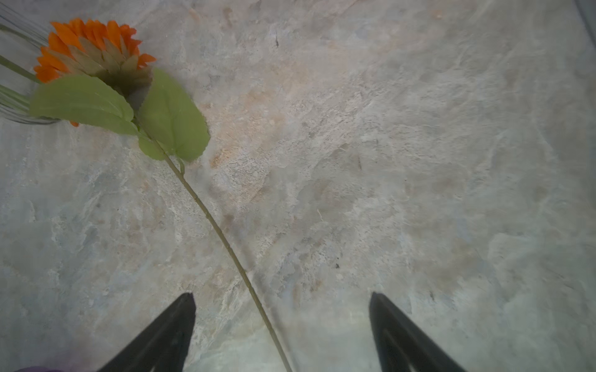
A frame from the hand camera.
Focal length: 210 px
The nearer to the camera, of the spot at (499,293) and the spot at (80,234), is the spot at (499,293).
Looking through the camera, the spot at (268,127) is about 9 in away.
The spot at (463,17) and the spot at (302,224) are 11 in apart.
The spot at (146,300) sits 8 in from the camera.
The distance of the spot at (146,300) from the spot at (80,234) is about 4 in.
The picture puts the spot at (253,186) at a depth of 8 in.
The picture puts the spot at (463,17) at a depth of 9 in.
